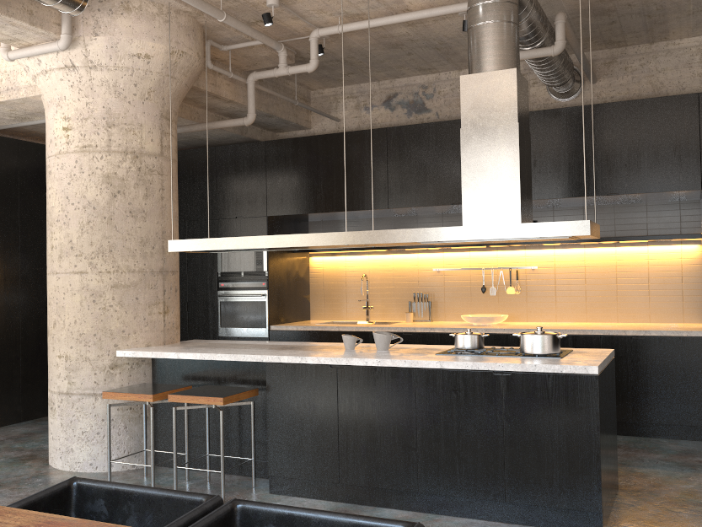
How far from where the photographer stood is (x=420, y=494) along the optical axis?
4.70 m

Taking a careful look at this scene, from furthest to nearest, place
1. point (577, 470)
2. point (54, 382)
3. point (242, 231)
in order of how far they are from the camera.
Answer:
1. point (242, 231)
2. point (54, 382)
3. point (577, 470)

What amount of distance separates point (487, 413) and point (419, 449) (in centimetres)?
50

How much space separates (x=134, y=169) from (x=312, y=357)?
7.26ft

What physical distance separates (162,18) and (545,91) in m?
4.24

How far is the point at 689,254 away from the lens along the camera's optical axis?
7508mm

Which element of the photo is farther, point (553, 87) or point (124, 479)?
point (553, 87)

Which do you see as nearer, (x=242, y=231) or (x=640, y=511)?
(x=640, y=511)

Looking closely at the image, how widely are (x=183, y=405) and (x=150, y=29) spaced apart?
2.95m

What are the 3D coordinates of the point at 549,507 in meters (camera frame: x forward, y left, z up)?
(4.36, -1.15, -1.41)

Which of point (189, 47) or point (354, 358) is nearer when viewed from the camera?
point (354, 358)

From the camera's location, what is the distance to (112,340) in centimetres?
581

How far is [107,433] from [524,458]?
114 inches

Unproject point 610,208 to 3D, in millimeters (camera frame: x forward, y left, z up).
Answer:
(7812, -2688, 568)

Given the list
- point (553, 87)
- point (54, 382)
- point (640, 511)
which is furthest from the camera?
point (553, 87)

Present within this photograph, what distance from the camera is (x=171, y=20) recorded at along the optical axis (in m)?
5.91

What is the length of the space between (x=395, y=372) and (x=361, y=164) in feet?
11.7

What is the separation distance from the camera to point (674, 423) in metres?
6.62

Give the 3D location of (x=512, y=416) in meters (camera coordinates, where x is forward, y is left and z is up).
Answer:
(4.45, -0.96, -0.91)

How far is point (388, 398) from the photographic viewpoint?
15.7 feet

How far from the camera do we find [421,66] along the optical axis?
327 inches

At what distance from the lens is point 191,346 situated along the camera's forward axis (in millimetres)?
5882

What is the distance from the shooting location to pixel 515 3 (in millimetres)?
4894
